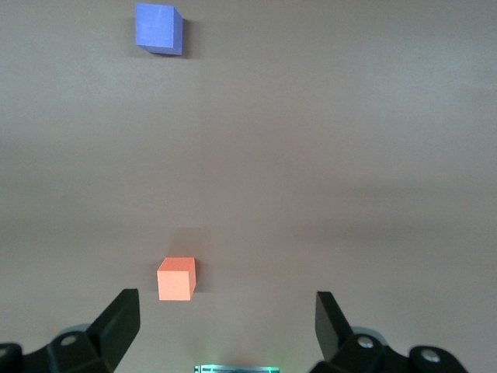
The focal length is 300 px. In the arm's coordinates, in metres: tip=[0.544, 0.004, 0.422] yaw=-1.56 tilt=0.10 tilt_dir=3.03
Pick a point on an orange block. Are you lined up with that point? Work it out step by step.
Orange block: pixel (176, 278)
Going straight down, the gripper lands at: (245, 172)
Error right in the picture: about -0.132 m
Error up in the picture: about -0.194 m
Picture right, in the arm's axes = (cos(yaw), sin(yaw)) = (cos(-1.56), sin(-1.56)) = (0.011, -1.000)
Picture up, in the arm's axes = (-sin(yaw), cos(yaw)) = (1.000, 0.011)
Move = error right * picture right + error up * picture up = -0.132 * (0.011, -1.000) + (-0.194) * (1.000, 0.011) = (-0.195, 0.130) m
Target = tip + move = (0.544, 0.004) + (-0.195, 0.130) = (0.349, 0.134) m
Length of the move = sqrt((-0.195)^2 + 0.130^2) = 0.234 m
Lined up (within 0.02 m)? 0.234 >= 0.02, so no
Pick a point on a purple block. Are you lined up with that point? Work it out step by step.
Purple block: pixel (159, 29)
Going straight down, the gripper lands at: (245, 172)
Error right in the picture: about -0.129 m
Error up in the picture: about 0.237 m
Picture right, in the arm's axes = (cos(yaw), sin(yaw)) = (cos(-1.56), sin(-1.56)) = (0.011, -1.000)
Picture up, in the arm's axes = (-sin(yaw), cos(yaw)) = (1.000, 0.011)
Move = error right * picture right + error up * picture up = -0.129 * (0.011, -1.000) + 0.237 * (1.000, 0.011) = (0.236, 0.132) m
Target = tip + move = (0.544, 0.004) + (0.236, 0.132) = (0.780, 0.136) m
Length of the move = sqrt(0.236^2 + 0.132^2) = 0.270 m
Lined up (within 0.02 m)? 0.270 >= 0.02, so no
